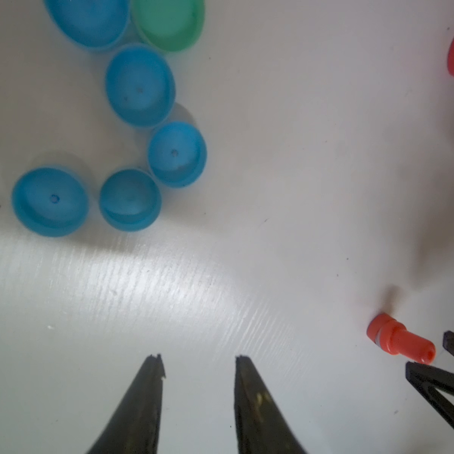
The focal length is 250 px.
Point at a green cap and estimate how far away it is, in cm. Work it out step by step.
Location: (171, 23)
Endpoints: (136, 26), (203, 26)
Apparent size = 203 - 136 = 67 px
True size: about 2.5 cm
Distance from the camera = focal length * true size / apparent size = 250 * 2.5 / 67 = 9.3 cm
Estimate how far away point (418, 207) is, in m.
0.183
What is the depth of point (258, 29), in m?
0.106
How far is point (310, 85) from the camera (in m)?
0.122
